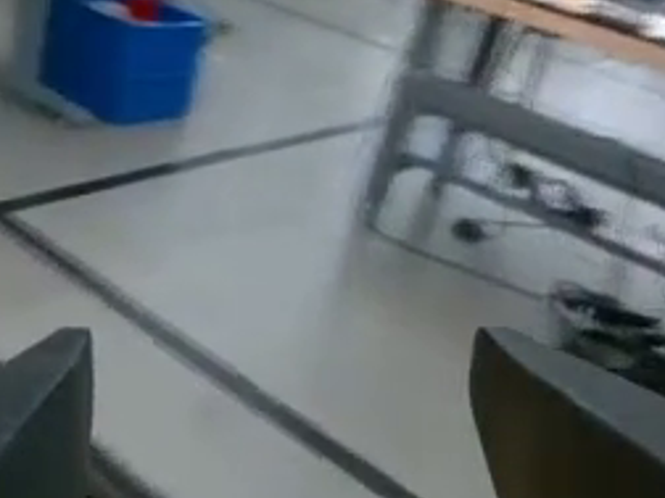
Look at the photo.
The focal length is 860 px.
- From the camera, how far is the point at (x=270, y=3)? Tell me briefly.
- It's 5.33 m away.
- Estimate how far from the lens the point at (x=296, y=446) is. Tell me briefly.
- About 1.81 m from the camera.
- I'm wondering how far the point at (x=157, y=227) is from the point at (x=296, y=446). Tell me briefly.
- Approximately 0.94 m.
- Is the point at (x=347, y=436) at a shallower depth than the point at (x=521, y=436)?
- no
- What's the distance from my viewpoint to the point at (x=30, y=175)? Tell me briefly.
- Roughly 2.56 m from the viewpoint.
